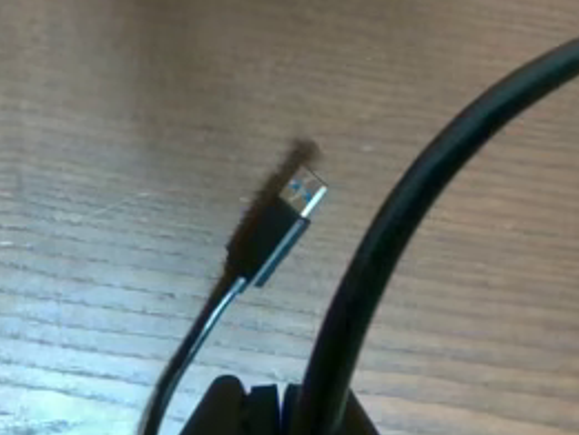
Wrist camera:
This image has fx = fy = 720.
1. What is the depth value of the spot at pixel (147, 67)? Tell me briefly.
Around 0.22 m.
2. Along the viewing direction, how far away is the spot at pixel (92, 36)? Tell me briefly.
Looks like 0.22 m.
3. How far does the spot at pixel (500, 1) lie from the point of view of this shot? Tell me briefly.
Approximately 0.24 m.
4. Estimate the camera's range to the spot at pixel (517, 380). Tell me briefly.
Looks like 0.26 m.
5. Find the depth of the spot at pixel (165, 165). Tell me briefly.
0.23 m.
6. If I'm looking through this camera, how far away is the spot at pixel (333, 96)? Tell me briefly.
0.24 m or so.
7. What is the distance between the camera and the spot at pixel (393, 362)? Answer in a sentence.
It's about 0.25 m away.
